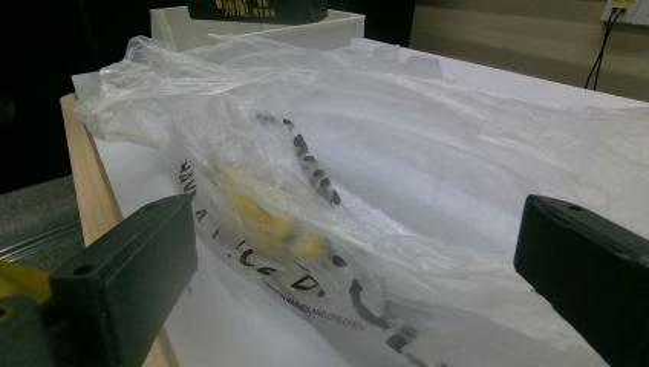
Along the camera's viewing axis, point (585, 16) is 46.5 in out.
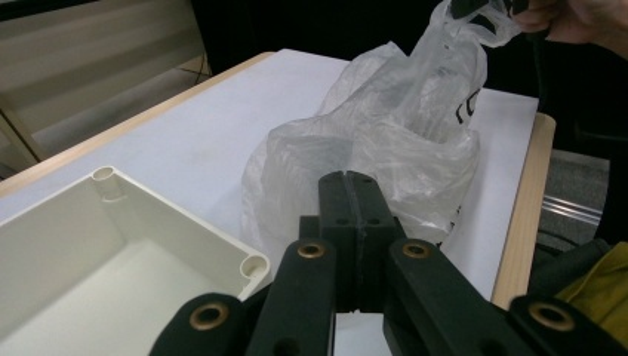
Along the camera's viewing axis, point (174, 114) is 19.9 in out.
